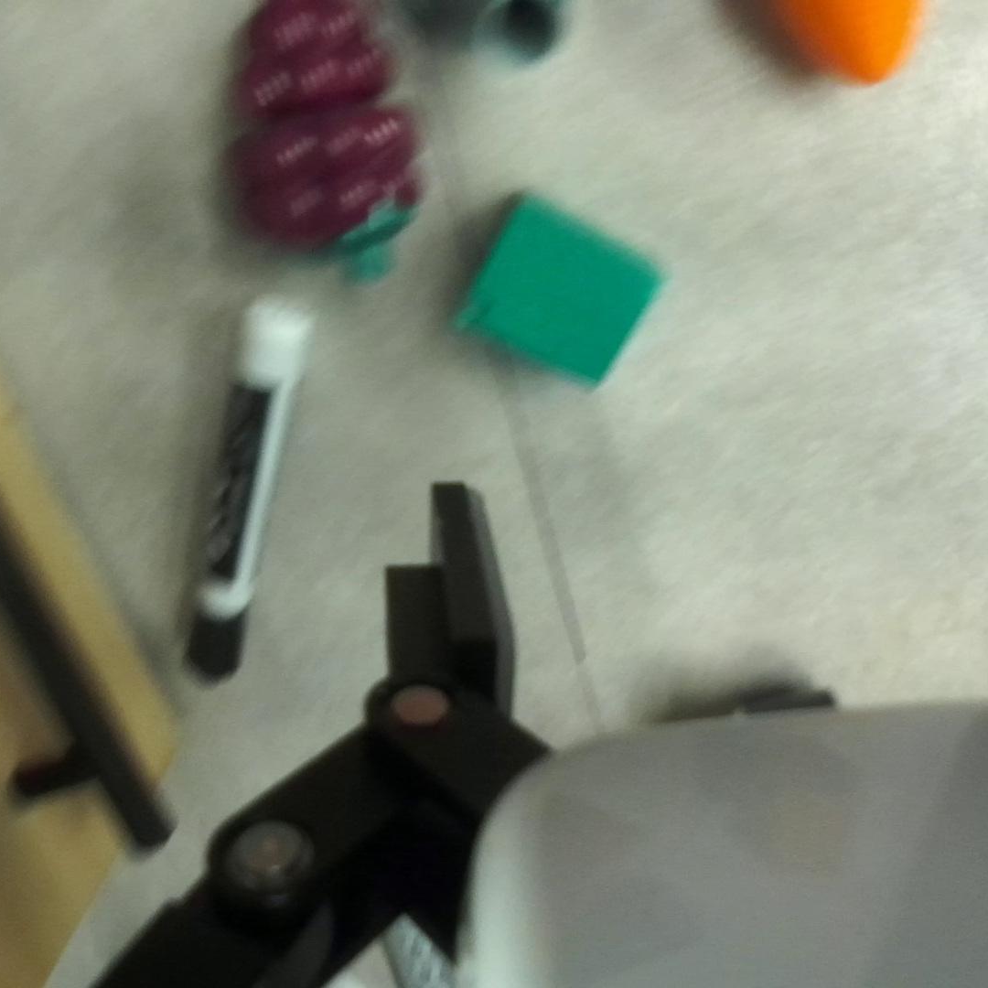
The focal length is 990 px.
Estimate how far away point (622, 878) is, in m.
0.075
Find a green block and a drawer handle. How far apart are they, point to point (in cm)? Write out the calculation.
Green block: at (563, 288), depth: about 23.6 cm
Drawer handle: at (28, 624), depth: about 23.2 cm
Offset in the image plane: about 14.9 cm
Depth offset = 23.6 - 23.2 = 0.4 cm
Total distance = sqrt(offset in the image plane^2 + depth offset^2) = sqrt(14.9^2 + 0.4^2) = 14.9 cm
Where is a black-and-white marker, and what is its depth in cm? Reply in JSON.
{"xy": [248, 491], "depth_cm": 28.4}
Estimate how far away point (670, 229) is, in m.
0.259
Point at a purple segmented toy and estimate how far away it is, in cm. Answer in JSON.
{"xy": [325, 123], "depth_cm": 22.1}
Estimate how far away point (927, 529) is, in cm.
27.7
